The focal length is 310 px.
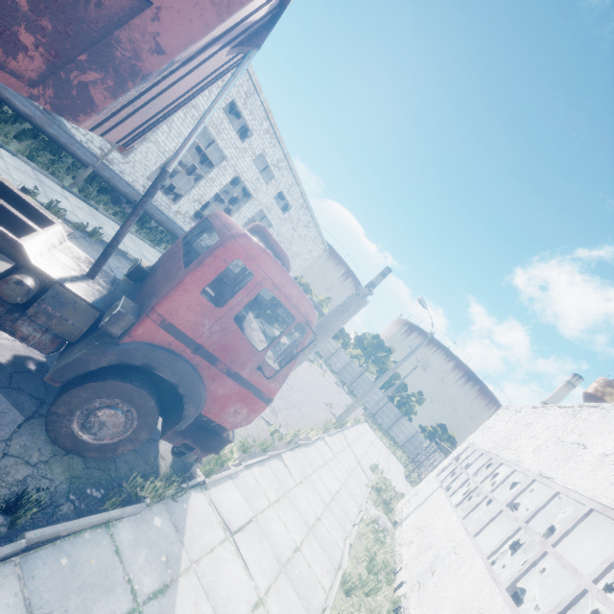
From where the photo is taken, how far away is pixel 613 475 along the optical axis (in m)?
5.98

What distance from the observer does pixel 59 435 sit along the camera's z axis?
388cm

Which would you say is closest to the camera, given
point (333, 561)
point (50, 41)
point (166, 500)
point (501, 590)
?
point (50, 41)

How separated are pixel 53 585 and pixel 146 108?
532cm

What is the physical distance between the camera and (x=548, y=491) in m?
15.0

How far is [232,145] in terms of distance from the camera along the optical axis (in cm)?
2195

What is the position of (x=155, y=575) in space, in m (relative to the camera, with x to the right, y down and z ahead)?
(-1.88, 3.34, 3.83)

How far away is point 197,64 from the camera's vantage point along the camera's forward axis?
3.64 meters

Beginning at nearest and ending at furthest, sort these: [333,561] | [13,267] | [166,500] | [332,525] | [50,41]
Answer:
[50,41], [13,267], [166,500], [333,561], [332,525]

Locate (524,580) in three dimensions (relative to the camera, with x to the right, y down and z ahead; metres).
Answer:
(4.06, 5.12, 5.73)

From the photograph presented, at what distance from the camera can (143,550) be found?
393 cm

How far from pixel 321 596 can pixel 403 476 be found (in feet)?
81.3

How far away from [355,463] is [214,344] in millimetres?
15182

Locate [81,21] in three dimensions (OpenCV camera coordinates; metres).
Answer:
(-1.86, -2.34, 2.52)

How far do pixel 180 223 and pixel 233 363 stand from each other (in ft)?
73.5

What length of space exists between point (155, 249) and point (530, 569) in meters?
17.7

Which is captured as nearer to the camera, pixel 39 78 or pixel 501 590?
pixel 39 78

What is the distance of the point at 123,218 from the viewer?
1488 cm

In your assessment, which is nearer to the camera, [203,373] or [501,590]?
[203,373]

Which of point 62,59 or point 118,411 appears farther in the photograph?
point 118,411

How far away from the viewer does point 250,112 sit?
21.1 metres

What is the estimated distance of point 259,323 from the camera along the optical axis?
2572 cm

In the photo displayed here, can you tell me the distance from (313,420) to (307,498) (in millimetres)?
7255
